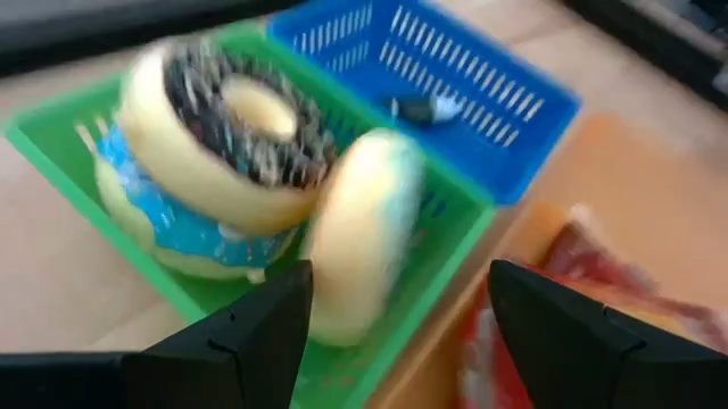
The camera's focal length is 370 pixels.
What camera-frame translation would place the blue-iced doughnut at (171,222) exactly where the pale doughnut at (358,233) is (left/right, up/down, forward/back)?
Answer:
Right: 6.3 cm, then down: 0.3 cm, then back: 1.5 cm.
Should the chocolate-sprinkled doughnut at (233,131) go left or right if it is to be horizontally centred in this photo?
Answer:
Right.
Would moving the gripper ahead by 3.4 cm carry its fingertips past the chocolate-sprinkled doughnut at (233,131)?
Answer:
Yes.
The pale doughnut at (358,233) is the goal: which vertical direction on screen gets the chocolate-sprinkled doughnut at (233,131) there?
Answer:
Down.
